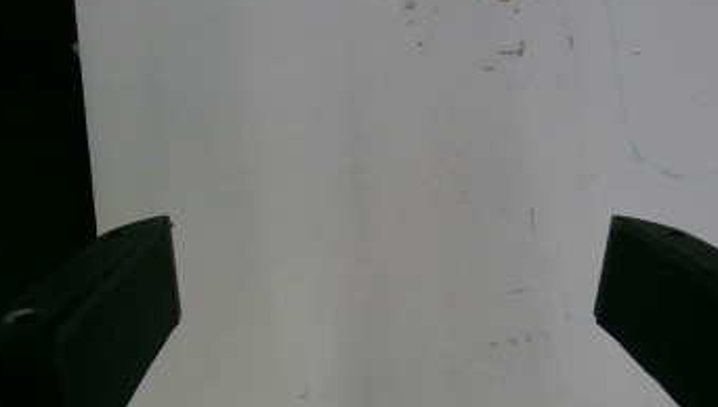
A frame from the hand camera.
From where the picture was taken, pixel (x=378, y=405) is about 245 mm away.
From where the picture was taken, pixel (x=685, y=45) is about 269 mm away.
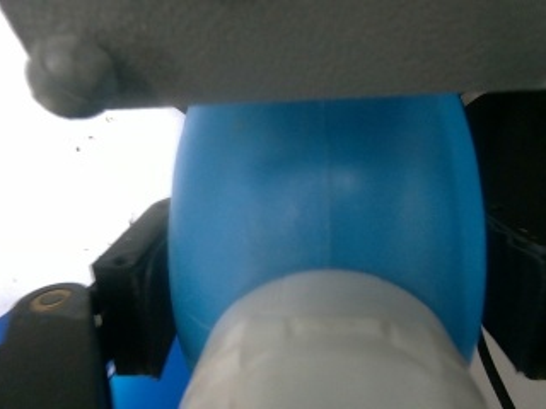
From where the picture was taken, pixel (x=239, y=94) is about 61 mm away.
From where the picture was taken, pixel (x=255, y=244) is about 69 mm away.
